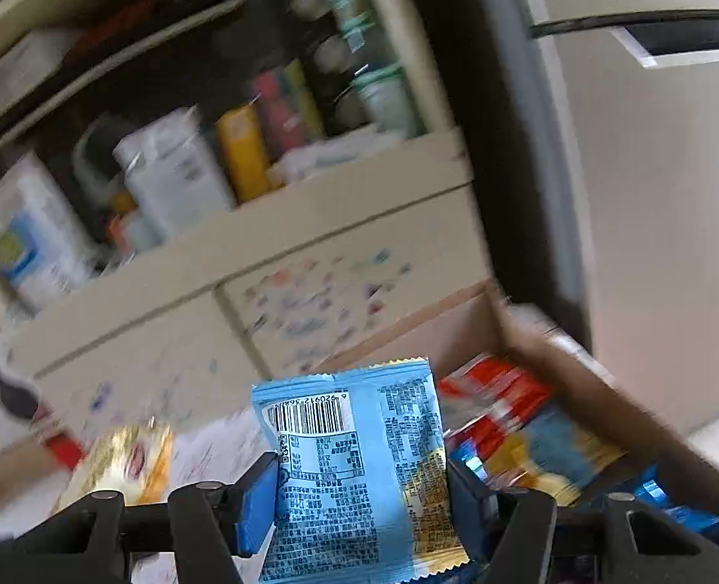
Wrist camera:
1. Of the two, pixel (x=660, y=46) and pixel (x=118, y=196), which is closest to the camera? Answer in a sentence.
Of pixel (x=660, y=46) and pixel (x=118, y=196), the shallower in depth is pixel (x=660, y=46).
2. Let me check the distance from pixel (x=660, y=46) to pixel (x=506, y=335). A rough figure will do. Answer in a sentence.
The direct distance between pixel (x=660, y=46) and pixel (x=506, y=335) works out to 304 millimetres.
3. What's the distance from my viewpoint to pixel (x=391, y=520)? A rough figure will do. Answer in a sentence.
Pixel (x=391, y=520) lies at roughly 118 millimetres from the camera.
4. does pixel (x=303, y=145) sit further than 400 millimetres away from the lens
yep
5. Tell me the distance from the camera to pixel (x=404, y=102). A rough figure will do. Answer in a sentence.
The camera sees pixel (x=404, y=102) at a depth of 460 millimetres.
6. Of pixel (x=506, y=335) and pixel (x=698, y=426), which lies nearer to the camera? Answer in a sentence.
Measured from the camera, the closer of pixel (x=506, y=335) and pixel (x=698, y=426) is pixel (x=506, y=335).
7. Measure how far pixel (x=391, y=520) and pixel (x=118, y=196) are from each other. A rough figure will do. Answer in a sentence.
A string stretched from pixel (x=391, y=520) to pixel (x=118, y=196) would measure 459 millimetres.
